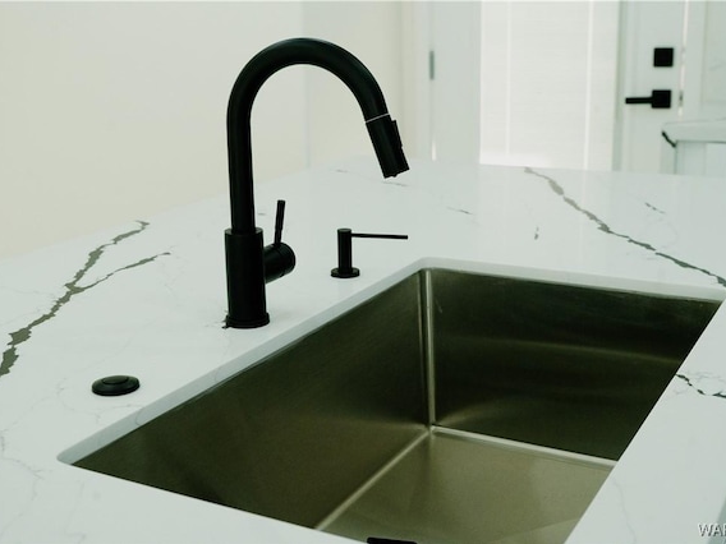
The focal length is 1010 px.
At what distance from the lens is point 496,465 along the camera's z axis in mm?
1372

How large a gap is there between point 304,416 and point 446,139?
9.95 feet

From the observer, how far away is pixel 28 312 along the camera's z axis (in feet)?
4.02

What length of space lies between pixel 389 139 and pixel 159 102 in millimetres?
2755

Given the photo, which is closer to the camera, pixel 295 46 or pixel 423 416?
pixel 295 46

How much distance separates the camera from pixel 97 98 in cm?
363

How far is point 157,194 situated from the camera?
12.1 feet

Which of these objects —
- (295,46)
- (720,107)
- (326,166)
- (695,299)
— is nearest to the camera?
(295,46)

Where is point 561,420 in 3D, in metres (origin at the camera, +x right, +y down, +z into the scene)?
(0.27, 0.20, 1.39)

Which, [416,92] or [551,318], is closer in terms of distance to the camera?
[551,318]

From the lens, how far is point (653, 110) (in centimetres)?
370

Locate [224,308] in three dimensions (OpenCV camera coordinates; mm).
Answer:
(-168, 44, 1222)

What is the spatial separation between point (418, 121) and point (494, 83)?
0.35 meters

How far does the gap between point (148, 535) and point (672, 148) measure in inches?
106

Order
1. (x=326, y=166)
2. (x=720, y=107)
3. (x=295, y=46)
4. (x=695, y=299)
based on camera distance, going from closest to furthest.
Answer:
(x=295, y=46) < (x=695, y=299) < (x=326, y=166) < (x=720, y=107)

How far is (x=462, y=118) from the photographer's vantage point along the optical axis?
4072mm

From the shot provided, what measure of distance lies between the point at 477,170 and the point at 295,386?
0.96m

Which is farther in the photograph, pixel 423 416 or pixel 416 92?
pixel 416 92

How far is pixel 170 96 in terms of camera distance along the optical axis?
358 centimetres

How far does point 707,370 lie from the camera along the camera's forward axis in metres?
1.00

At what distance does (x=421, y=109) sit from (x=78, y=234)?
145 centimetres

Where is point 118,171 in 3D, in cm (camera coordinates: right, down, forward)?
(-89, -37, 369)

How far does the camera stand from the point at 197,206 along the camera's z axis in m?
1.79
